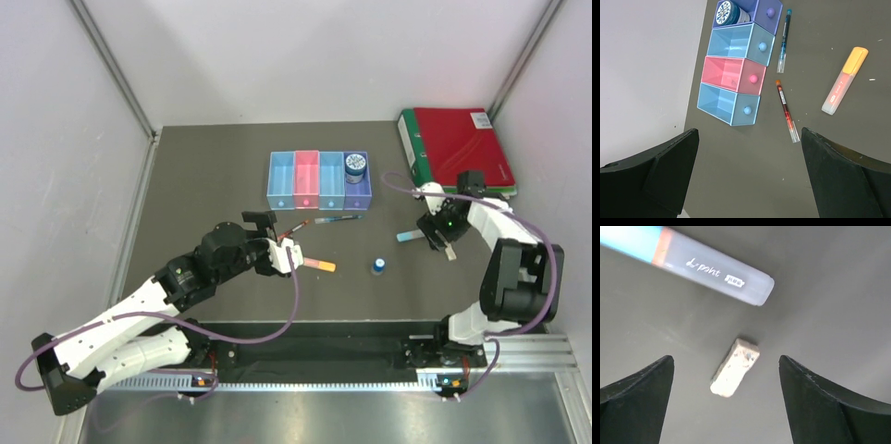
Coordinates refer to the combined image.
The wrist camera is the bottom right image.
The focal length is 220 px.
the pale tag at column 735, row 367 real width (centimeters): 2
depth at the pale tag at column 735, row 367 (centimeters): 18
